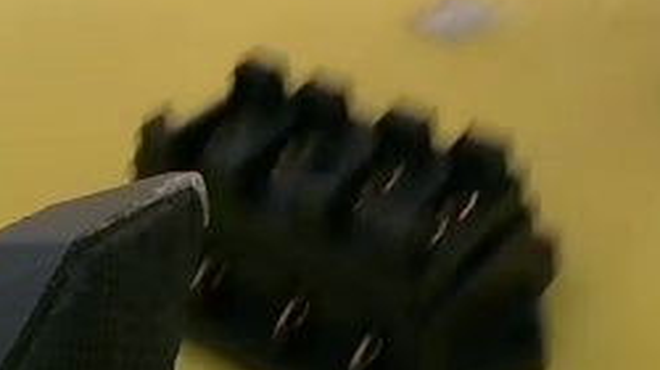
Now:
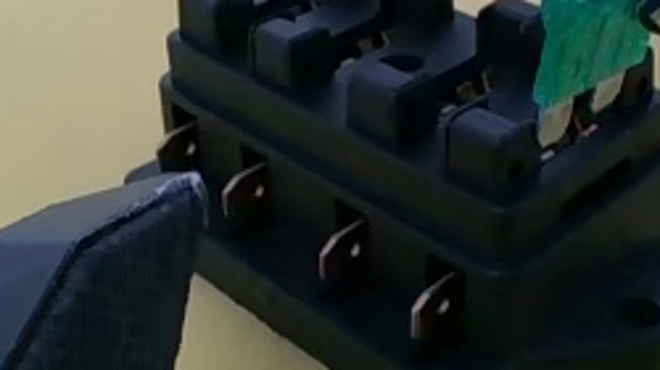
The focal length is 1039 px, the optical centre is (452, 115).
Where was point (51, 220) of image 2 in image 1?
on the gripper
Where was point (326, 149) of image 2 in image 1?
[270, 240]
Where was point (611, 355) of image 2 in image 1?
out of view
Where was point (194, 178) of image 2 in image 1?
on the gripper
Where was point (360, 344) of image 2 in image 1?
out of view
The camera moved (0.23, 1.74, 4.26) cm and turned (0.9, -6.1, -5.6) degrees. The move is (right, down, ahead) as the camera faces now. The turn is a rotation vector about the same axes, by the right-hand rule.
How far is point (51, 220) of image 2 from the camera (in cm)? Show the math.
Match in image 1: it moves with the camera, so can't triangulate
Depth: about 8.2 cm
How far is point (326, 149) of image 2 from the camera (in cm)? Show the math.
Match in image 1: (270, 240)
Lens distortion: small
Corrected for the turn = (270, 240) rotated by (-0.9, 6.1, 5.6) degrees = (370, 242)
Parallax in y = 242 - 149 = 93 px
Pixels from centre = 242 - 115 = 127 px
Depth = (focal length * move down - pixels from centre * move ahead) / parallax = (1039 * 1.74 - 127 * 4.26) / 93 = (1807.86 - 541.02) / 93 = 1266.84 / 93 = 13.6 cm
